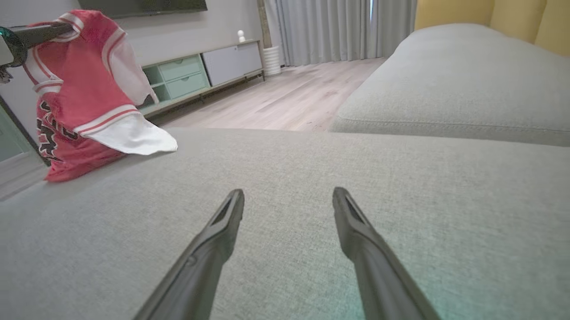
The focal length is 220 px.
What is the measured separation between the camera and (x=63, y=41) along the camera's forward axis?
293 mm

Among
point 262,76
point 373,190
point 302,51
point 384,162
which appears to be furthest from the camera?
point 302,51

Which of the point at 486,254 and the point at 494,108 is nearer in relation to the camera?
the point at 486,254

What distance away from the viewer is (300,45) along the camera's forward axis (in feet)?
11.461

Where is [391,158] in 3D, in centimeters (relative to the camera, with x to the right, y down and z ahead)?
(10.6, -1.9, 21.8)

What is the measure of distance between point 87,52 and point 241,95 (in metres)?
2.261

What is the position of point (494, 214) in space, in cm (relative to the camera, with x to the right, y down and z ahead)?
(13.6, 2.4, 13.7)

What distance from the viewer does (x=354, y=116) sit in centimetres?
46.2

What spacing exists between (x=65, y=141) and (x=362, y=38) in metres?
3.601

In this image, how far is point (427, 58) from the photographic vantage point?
66.0 centimetres

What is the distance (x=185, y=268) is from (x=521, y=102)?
1.725 ft

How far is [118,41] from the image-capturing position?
344 mm

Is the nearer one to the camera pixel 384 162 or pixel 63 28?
pixel 384 162

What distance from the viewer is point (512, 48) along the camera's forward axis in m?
0.643

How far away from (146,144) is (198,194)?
0.634 feet

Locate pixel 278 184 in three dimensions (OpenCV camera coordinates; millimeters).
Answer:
(-6, 6, 206)

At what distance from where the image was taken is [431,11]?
192.8 cm

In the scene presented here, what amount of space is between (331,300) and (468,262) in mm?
77

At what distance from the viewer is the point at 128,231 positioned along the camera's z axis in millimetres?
192

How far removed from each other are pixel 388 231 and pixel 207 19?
3.107m

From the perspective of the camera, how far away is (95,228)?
20.6cm

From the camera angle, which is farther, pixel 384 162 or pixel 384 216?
pixel 384 162

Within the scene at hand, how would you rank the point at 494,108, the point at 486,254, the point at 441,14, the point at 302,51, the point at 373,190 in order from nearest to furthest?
the point at 486,254 → the point at 373,190 → the point at 494,108 → the point at 441,14 → the point at 302,51
